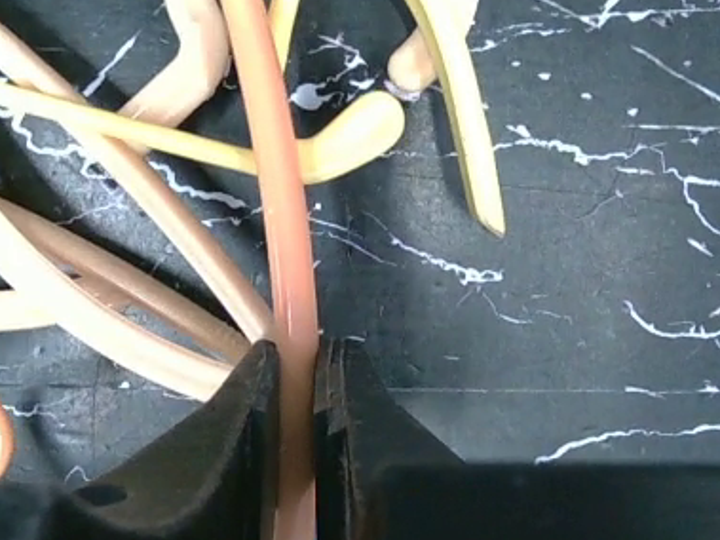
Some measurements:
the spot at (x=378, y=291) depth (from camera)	17 cm
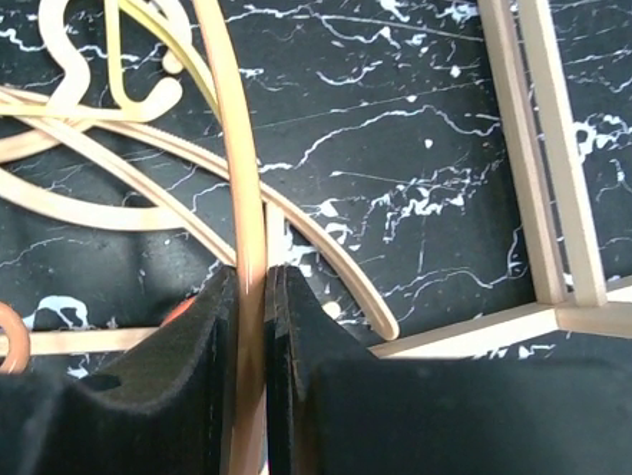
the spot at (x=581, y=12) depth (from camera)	37 cm
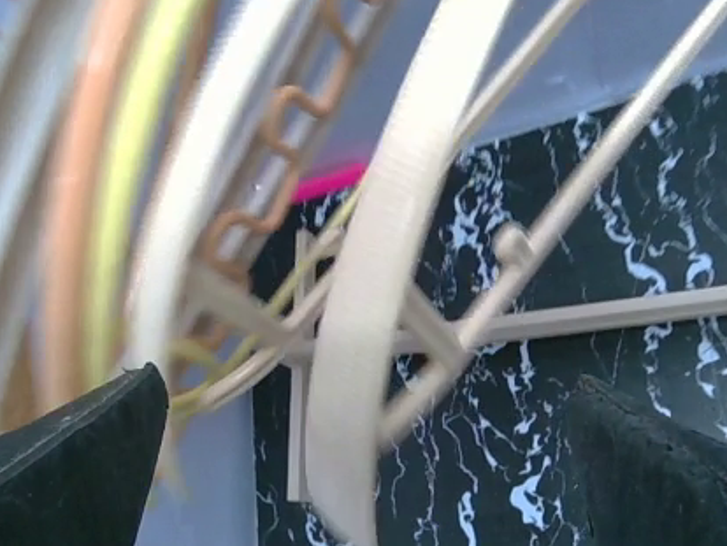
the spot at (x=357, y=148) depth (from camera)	73 cm
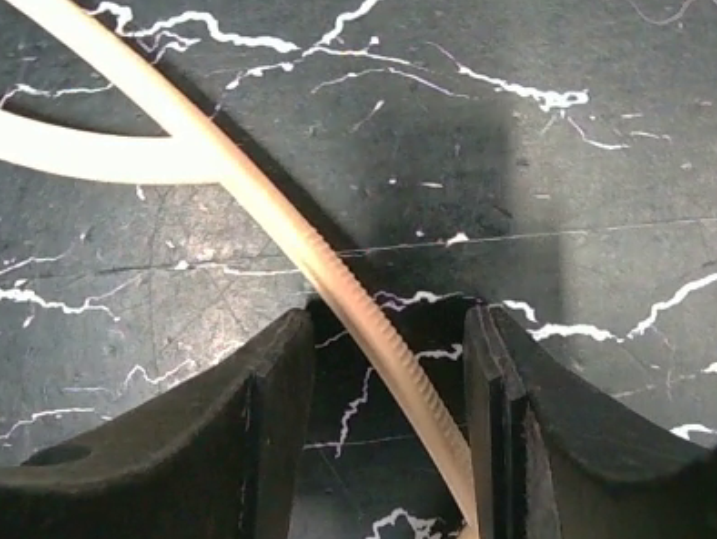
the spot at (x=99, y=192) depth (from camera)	16 cm
